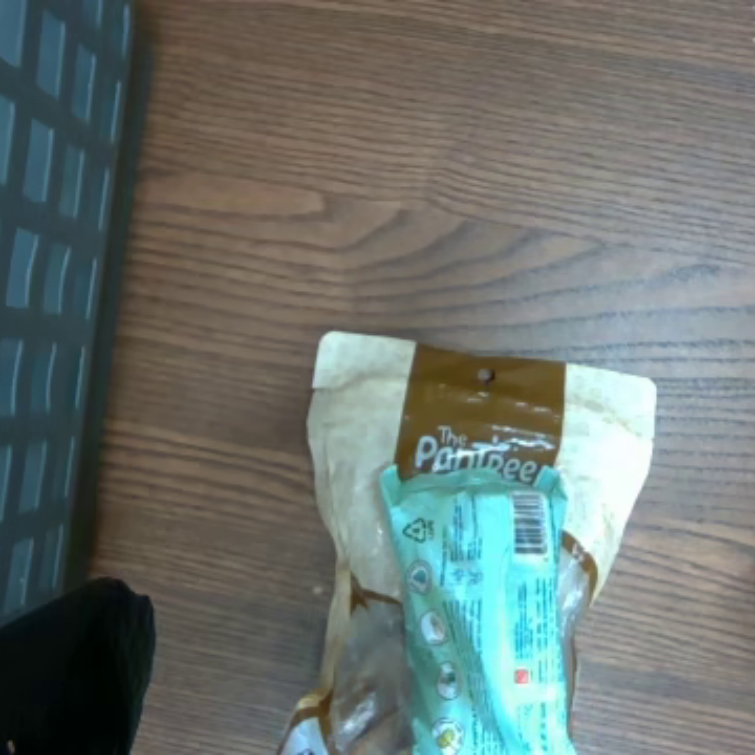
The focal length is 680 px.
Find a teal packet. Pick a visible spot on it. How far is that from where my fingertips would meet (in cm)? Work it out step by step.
Where the fingertips would meet: at (463, 620), depth ~ 9.5 cm
Teal packet: at (475, 521), depth ~ 26.6 cm
Ahead = object depth - fingertip depth = 26.6 - 9.5 = 17.1 cm
Right of the fingertips ~ 0.3 cm
Down from the fingertips ~ 2.2 cm
Straight-line distance = sqrt(ahead**2 + right**2 + down**2) = sqrt(17.1**2 + 0.3**2 + 2.2**2) = 17.2 cm
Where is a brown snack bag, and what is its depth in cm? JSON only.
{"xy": [428, 410], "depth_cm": 29.2}
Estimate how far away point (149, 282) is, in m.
0.319
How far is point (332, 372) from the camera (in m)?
0.304
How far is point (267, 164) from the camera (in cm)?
31.9
